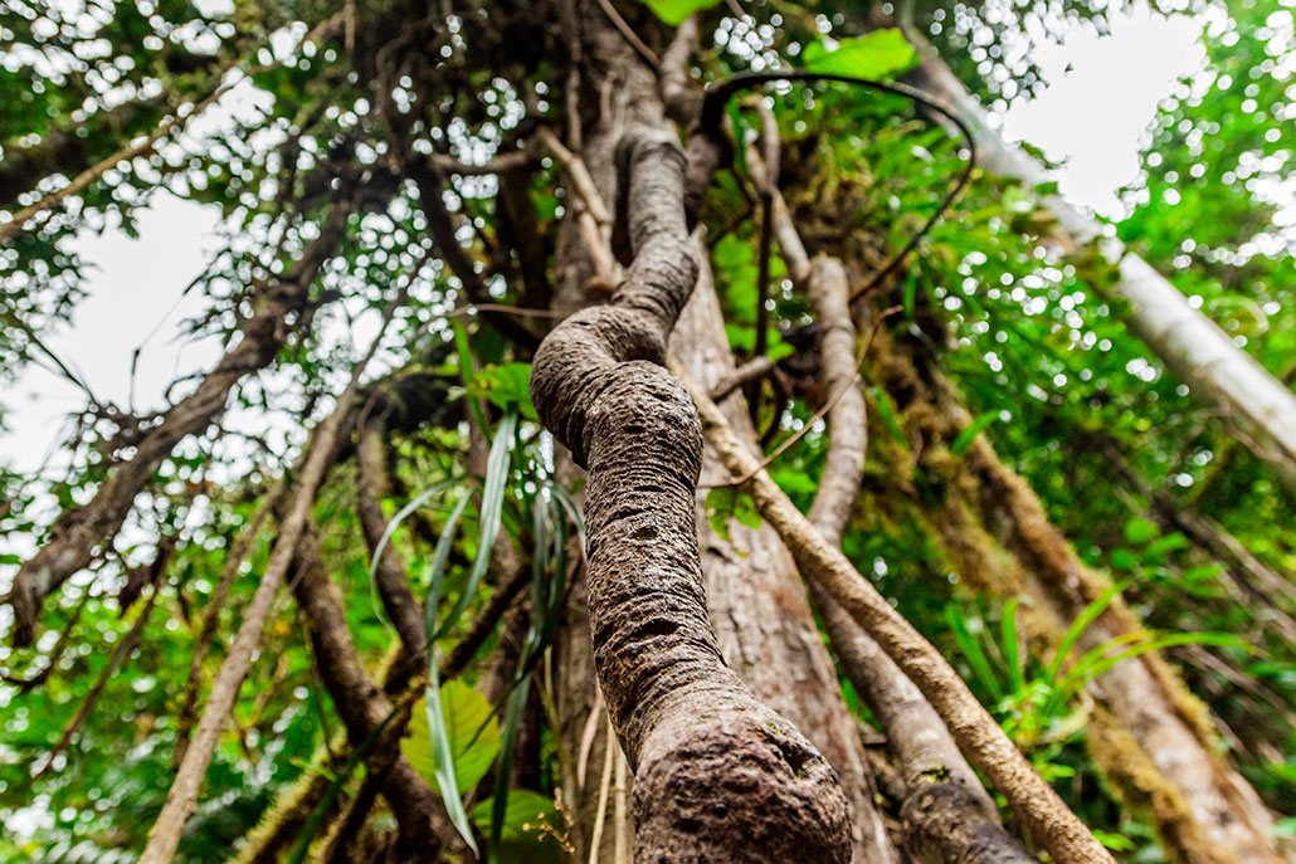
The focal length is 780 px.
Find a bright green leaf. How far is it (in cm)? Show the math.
Location: (863, 55)
Opposite edges: (805, 59), (915, 52)
Apparent span = sqrt((915 - 805)^2 + (59 - 52)^2) = 110 px
True span: about 19.3 cm
Distance from the camera = focal length * true span / apparent span = 780 * 19.3 / 110 = 136.9 cm
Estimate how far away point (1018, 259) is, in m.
1.861
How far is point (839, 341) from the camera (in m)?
1.184
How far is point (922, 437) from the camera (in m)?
1.616
